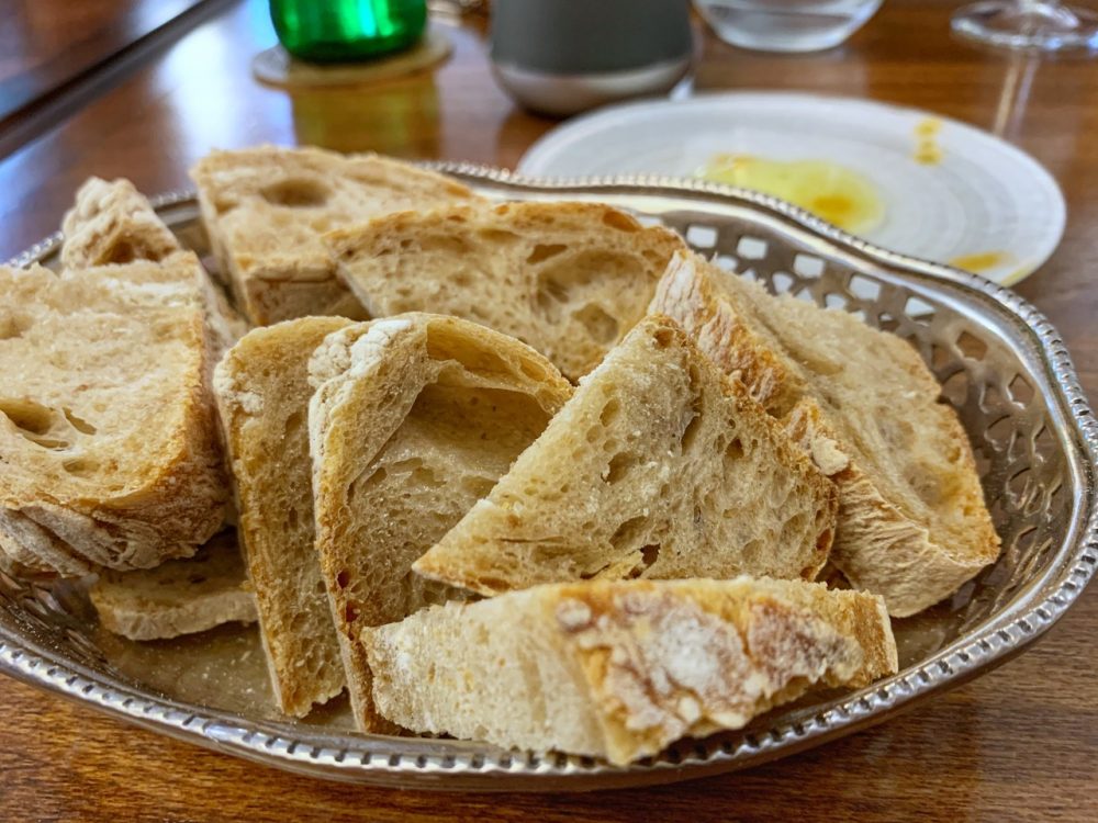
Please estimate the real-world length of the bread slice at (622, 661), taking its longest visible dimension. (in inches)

It measures roughly 3.6 inches.

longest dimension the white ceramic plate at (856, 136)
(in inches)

It comes to about 6.7 inches.

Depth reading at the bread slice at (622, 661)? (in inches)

Roughly 9.0 inches from the viewpoint.

